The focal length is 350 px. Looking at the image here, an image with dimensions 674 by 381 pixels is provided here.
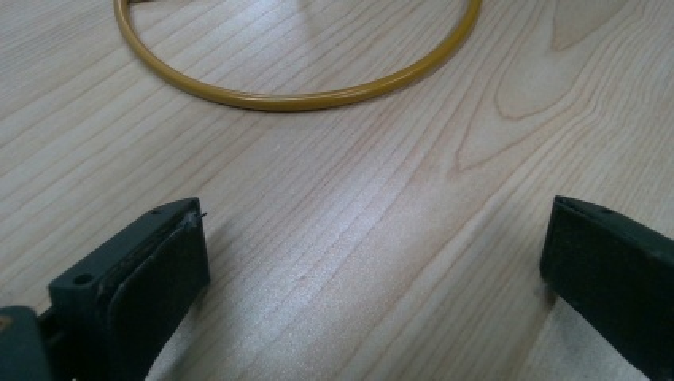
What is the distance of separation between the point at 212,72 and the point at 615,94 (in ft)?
0.483

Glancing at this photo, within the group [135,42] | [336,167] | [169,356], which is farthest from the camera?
[135,42]

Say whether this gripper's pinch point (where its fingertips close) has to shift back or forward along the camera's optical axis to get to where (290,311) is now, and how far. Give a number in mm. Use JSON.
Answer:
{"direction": "back", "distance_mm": 22}

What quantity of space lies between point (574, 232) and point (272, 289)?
0.073 metres

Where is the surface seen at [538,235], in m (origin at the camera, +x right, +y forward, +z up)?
(0.058, 0.099, -0.013)

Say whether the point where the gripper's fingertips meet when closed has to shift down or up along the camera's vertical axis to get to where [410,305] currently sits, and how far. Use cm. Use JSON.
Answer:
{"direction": "down", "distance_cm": 2.3}

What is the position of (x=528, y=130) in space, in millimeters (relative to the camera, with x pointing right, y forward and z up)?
(64, 116, 20)

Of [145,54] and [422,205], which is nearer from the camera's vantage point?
[422,205]

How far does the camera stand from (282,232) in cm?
10.1

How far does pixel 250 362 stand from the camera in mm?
86

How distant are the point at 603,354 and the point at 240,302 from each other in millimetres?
93

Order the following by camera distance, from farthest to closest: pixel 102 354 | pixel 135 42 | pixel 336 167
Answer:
1. pixel 135 42
2. pixel 336 167
3. pixel 102 354

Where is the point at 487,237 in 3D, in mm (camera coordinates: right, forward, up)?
(43, 99, -13)

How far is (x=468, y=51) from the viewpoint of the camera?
133 mm

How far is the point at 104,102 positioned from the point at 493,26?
0.152m

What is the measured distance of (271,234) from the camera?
0.101m

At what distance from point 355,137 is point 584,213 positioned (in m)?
0.068

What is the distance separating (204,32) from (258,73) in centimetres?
3.4

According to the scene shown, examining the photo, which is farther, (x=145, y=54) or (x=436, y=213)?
(x=145, y=54)

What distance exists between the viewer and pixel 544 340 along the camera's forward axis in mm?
87

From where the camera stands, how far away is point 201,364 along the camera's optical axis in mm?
86

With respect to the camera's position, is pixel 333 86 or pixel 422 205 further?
pixel 333 86

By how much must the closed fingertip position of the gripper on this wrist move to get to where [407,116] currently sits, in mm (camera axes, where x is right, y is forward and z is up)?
(15, 6, 33)

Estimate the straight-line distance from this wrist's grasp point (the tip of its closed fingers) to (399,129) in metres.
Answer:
0.031

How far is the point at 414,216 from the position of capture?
10.3cm

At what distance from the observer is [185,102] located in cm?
12.3

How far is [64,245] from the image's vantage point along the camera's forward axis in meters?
0.100
